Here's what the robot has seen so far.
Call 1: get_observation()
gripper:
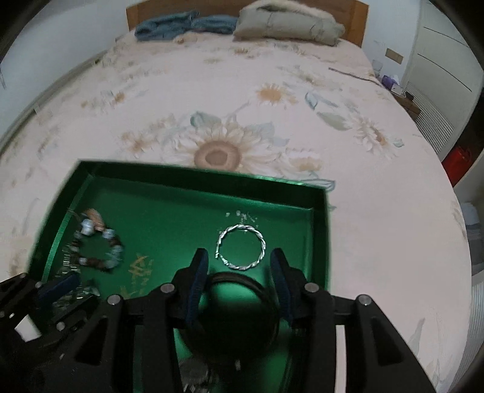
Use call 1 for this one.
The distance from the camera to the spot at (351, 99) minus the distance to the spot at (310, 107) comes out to 4.7 cm.
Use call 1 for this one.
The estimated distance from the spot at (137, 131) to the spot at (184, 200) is 16.3 cm.
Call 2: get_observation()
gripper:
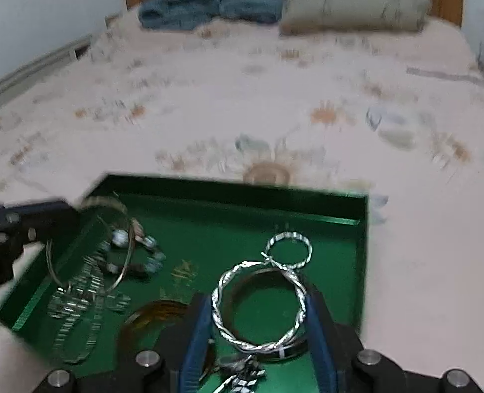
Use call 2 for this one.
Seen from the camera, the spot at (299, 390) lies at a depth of 16.5 cm.
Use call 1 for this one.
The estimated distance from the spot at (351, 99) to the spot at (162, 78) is 47.2 cm.
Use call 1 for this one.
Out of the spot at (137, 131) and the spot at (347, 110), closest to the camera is the spot at (137, 131).
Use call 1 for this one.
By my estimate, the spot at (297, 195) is 15.8 cm from the camera.
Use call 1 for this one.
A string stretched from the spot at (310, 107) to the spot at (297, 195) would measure 21.4 cm.
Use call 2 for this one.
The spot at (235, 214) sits 30.5 cm from the camera.
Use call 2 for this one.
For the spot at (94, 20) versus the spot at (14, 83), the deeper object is the spot at (94, 20).
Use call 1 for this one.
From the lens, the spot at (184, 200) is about 17.7 cm away.
